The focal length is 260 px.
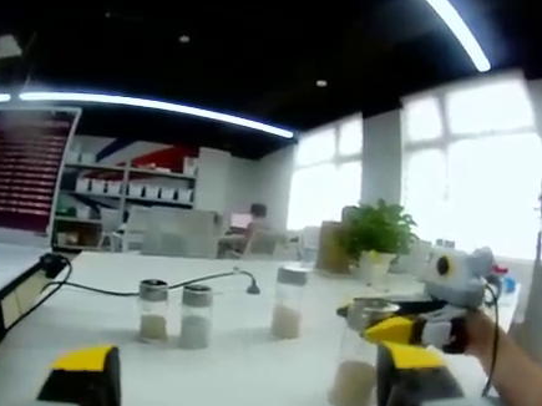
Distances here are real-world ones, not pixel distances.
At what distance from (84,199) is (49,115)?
509.6 cm

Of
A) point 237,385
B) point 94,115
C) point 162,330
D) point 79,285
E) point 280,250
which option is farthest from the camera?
point 94,115

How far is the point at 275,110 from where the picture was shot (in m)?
4.037

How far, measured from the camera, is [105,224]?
284.7 centimetres

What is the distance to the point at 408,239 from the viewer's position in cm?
106.0

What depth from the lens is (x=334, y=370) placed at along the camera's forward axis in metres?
0.304

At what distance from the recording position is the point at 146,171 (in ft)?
15.545

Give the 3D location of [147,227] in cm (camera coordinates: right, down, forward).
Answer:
(-81.1, 14.6, 157.5)

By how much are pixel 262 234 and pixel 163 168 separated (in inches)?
127.24

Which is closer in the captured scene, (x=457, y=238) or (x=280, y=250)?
(x=457, y=238)

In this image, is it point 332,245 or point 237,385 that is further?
point 332,245

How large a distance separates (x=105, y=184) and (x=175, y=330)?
506.9 cm

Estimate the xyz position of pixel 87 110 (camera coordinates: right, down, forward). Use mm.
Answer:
(-3393, -1899, 3832)

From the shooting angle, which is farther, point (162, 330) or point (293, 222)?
point (293, 222)

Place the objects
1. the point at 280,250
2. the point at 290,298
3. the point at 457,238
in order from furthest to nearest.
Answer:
the point at 280,250 > the point at 457,238 > the point at 290,298

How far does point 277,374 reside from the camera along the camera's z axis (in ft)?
0.942

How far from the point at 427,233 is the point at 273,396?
8.858 ft

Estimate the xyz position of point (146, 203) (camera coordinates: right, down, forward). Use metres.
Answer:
(-2.438, -0.034, 4.715)

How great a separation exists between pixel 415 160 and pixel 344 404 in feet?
9.732

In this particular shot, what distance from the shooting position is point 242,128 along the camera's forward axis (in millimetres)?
5164

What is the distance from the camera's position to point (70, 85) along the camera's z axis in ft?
9.182

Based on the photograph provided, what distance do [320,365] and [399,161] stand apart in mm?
2968

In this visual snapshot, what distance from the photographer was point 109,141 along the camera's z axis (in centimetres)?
460.0
